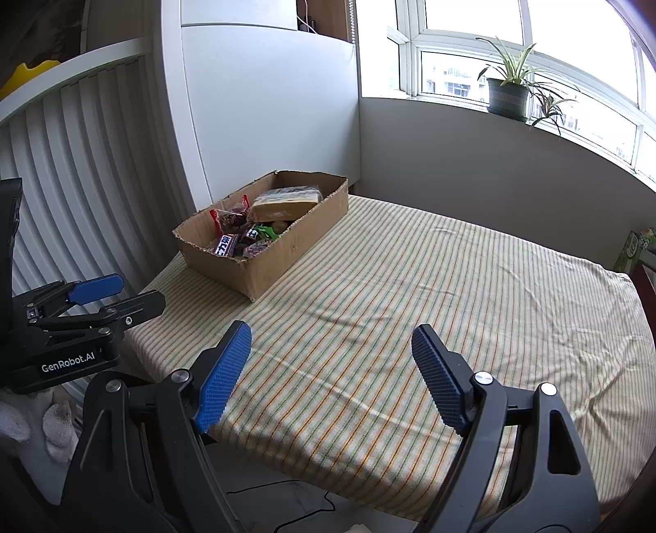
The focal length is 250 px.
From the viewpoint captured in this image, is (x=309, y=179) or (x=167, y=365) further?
(x=309, y=179)

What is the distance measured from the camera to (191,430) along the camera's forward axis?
4.9cm

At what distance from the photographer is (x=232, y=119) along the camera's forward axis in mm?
385

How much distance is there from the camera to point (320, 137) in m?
0.635

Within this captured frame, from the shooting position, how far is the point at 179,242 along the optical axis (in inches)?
11.92

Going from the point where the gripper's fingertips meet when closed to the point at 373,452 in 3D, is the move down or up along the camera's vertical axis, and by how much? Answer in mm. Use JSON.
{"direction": "down", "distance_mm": 109}

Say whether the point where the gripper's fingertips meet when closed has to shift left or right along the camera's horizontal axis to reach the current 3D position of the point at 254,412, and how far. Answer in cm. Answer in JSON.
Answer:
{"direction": "left", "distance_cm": 6.6}

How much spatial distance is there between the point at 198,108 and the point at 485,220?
0.864 m

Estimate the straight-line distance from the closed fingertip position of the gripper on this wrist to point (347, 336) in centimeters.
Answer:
11.8

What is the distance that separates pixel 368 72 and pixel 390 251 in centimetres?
75.0

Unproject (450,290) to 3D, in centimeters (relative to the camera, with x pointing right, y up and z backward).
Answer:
(14.7, -3.8, -28.1)

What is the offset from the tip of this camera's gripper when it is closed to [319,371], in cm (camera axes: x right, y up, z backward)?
(-1.0, -6.4, -8.1)

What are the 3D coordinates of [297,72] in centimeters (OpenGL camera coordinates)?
(-7.6, 43.7, -47.2)

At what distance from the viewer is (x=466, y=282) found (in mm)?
287

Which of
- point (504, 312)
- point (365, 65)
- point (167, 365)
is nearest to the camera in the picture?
point (167, 365)

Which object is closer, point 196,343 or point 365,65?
point 196,343

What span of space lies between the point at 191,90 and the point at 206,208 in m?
0.201

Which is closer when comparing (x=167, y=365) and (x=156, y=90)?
(x=167, y=365)

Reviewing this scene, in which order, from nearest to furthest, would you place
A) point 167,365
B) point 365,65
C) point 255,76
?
1. point 167,365
2. point 255,76
3. point 365,65

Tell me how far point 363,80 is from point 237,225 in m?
0.686

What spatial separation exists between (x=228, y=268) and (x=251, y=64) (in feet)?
1.310

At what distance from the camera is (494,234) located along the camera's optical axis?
1.191ft

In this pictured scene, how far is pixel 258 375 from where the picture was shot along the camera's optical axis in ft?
0.684

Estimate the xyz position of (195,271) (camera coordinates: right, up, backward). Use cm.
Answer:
(-19.8, -1.8, -33.5)

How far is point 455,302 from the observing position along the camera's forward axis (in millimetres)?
264

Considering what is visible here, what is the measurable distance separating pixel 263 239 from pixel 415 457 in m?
0.296

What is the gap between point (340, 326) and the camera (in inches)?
9.82
